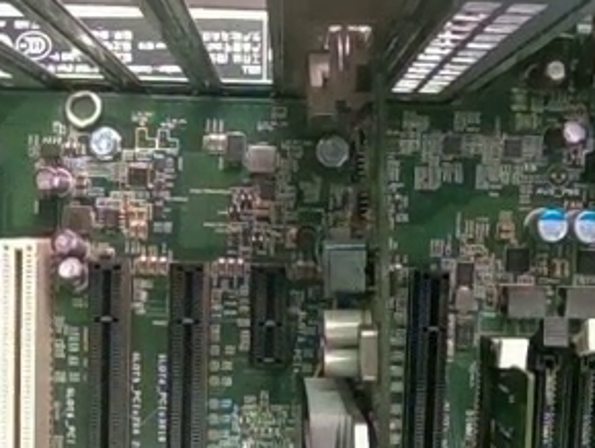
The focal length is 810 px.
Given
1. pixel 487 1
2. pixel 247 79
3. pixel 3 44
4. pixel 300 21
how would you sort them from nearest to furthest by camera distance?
pixel 487 1 → pixel 300 21 → pixel 3 44 → pixel 247 79

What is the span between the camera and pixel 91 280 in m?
0.206

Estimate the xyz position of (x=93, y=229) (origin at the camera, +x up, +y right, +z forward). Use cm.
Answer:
(-0.1, -5.3, 20.9)

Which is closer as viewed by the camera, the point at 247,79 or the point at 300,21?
the point at 300,21

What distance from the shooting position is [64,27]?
0.147 metres

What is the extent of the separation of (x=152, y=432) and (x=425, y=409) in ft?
0.234

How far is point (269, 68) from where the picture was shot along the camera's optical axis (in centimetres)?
18.2

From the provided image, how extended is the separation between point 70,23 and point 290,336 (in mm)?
99

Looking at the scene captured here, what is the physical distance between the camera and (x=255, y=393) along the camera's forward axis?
209 mm

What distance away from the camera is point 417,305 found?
0.207m

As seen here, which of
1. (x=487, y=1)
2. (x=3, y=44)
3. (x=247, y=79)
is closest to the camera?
(x=487, y=1)

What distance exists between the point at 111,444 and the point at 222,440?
2.9cm

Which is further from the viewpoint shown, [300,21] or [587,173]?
[587,173]

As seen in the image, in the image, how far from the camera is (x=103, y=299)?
20.7cm

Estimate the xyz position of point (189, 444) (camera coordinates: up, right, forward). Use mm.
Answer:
(-58, -28, 209)

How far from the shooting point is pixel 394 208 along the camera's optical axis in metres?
0.210

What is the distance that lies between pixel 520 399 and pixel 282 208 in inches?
3.06

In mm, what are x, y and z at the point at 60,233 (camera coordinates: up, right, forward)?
(-2, -59, 203)

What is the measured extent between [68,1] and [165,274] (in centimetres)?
9.3

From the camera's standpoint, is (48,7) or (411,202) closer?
(48,7)

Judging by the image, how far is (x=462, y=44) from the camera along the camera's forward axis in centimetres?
14.5

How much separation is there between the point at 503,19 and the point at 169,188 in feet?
0.354

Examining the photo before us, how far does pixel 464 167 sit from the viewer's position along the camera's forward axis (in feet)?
0.690
